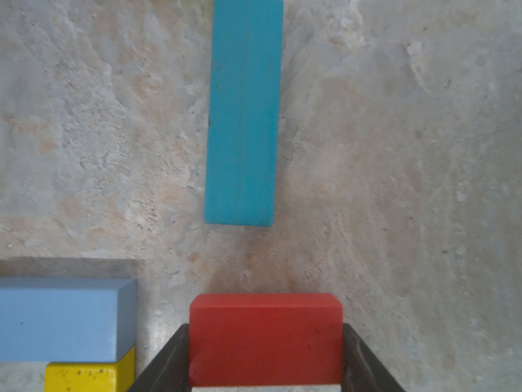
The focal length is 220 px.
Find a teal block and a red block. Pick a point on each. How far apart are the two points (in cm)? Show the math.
Teal block: at (242, 118), depth ~ 9.3 cm
Red block: at (265, 338), depth ~ 8.4 cm
Difference across the image ~ 8.2 cm
Depth difference = 9.3 - 8.4 = 0.9 cm
Straight-line distance = sqrt(difference across the image**2 + depth difference**2) = sqrt(8.2**2 + 0.9**2) = 8.2 cm
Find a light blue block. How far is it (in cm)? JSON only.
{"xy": [45, 319], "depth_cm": 9.0}
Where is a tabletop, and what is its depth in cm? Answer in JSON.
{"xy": [435, 170], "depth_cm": 11.0}
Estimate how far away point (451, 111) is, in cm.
11.1
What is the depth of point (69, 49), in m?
0.104
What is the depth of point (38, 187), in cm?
10.4
